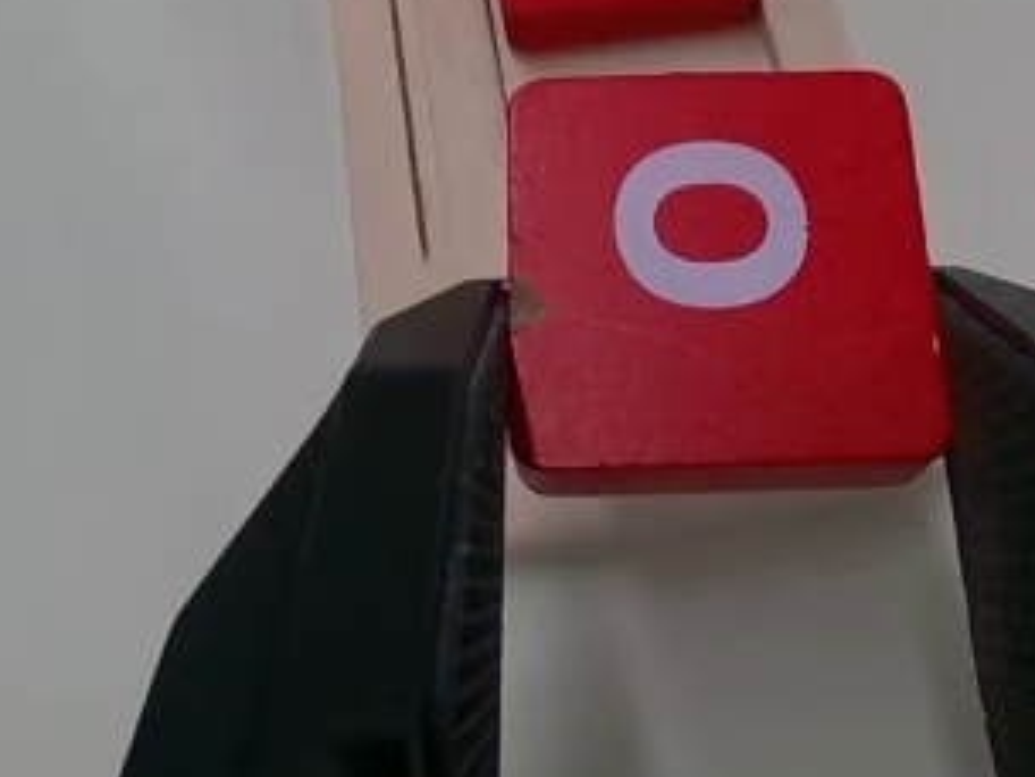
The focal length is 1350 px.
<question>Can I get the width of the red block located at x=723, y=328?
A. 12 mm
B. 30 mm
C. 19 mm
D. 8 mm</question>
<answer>B.</answer>
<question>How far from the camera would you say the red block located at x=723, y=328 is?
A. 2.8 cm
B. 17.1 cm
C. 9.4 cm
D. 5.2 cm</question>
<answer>C.</answer>
